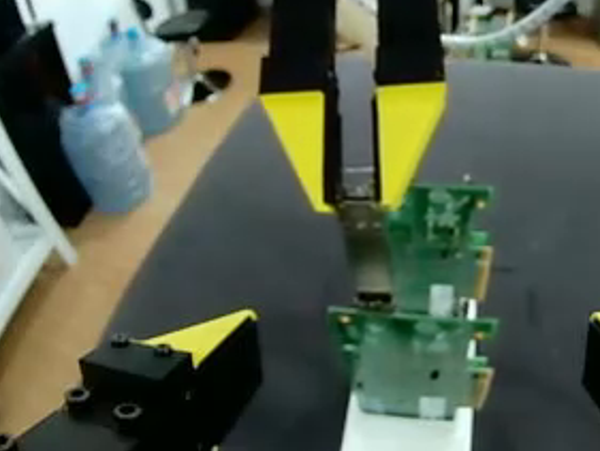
Query: ok so the surface at column 280, row 266 and the surface at column 180, row 154, which one is further away from the camera in this shot
Result: The surface at column 180, row 154
Query: Could you tell me how far apart the surface at column 566, row 33 and the surface at column 336, row 377 really are? Roughly is fine.
Result: About 264 centimeters
Query: camera to the surface at column 165, row 372 distance pls
Roughly is fine.
Result: About 8 centimeters
Query: Check whether the distance from the camera to the surface at column 464, row 394 exceeds 10 centimeters. True or false?
Result: True
Query: Does the surface at column 336, row 377 fall at a range of less than 10 centimeters from the camera? True or false?
Result: False
